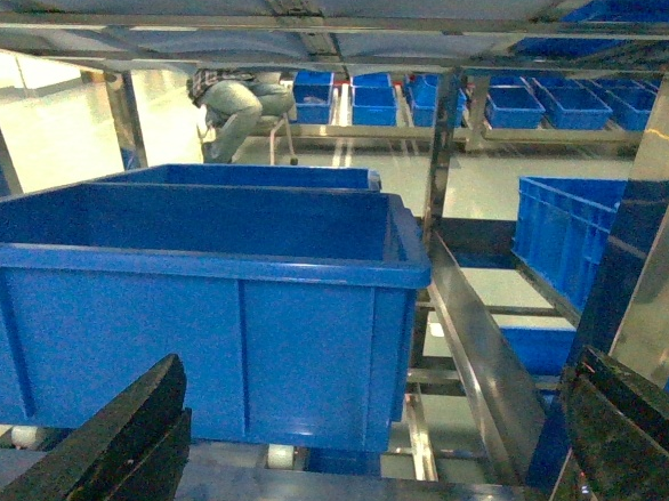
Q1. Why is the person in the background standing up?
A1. They aren't standing; they're sitting.

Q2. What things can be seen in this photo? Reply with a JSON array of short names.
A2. ["blue plastic bins", "metal frame", "seated person", "black gripper fingers"]

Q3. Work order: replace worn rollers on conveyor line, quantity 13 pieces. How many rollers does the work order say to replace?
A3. 13 pieces

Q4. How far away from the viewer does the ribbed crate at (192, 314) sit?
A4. 35.1 centimeters, roughly.

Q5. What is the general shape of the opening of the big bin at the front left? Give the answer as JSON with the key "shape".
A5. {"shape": "rectangular"}

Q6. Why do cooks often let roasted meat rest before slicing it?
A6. Resting helps the meat hold on to its juices when it is cut.

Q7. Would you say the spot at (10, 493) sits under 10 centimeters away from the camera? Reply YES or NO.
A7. YES

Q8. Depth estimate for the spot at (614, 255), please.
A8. Roughly 25.3 centimeters.

